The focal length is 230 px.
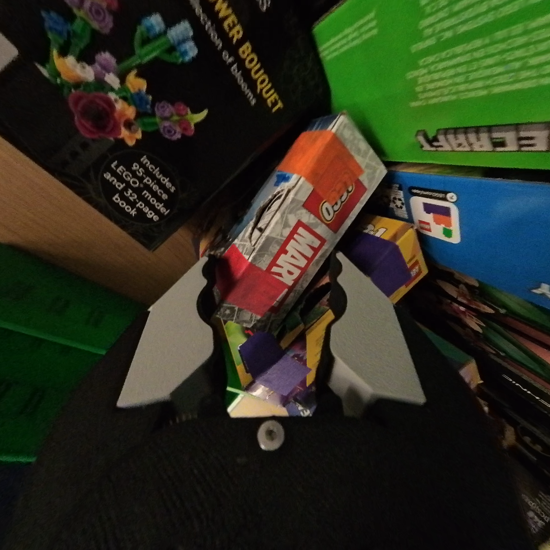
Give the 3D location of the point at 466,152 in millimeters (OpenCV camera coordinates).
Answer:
(78, -50, 94)

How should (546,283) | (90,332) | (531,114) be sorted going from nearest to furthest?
(531,114), (546,283), (90,332)

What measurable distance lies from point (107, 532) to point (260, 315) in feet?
0.342

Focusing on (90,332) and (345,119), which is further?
(90,332)

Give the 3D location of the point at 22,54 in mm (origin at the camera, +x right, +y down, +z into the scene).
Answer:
(-91, -80, 83)

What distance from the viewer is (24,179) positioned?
17.9cm

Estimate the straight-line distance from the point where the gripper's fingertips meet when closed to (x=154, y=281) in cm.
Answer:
15.9

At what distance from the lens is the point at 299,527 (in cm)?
3.9

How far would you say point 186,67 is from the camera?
0.101m

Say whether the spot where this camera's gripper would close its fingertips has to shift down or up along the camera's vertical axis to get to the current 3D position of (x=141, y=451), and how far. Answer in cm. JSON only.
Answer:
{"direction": "down", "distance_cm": 5.0}

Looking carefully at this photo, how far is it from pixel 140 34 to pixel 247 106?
48 mm

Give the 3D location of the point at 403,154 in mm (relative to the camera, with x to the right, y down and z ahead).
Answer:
(67, -63, 121)

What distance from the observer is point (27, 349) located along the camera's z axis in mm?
211

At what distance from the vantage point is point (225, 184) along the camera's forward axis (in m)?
0.128

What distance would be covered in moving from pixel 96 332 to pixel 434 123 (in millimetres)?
231

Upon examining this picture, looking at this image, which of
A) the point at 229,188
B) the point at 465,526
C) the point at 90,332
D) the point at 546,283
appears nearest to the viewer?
the point at 465,526

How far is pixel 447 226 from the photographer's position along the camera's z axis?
13.2cm

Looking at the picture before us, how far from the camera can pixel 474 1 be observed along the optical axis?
0.206ft

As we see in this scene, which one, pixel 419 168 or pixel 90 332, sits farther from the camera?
pixel 90 332

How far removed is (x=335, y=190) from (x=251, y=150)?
50 mm

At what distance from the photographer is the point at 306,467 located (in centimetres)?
4.5

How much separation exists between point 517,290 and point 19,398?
0.351m

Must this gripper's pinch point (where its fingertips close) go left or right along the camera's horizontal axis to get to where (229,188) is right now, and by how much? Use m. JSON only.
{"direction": "left", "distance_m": 0.037}

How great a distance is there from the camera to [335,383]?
2.81 inches

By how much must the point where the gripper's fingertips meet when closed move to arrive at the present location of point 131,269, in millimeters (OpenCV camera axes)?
(-144, 8, 81)

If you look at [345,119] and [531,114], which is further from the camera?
[345,119]

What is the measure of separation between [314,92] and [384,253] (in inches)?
3.78
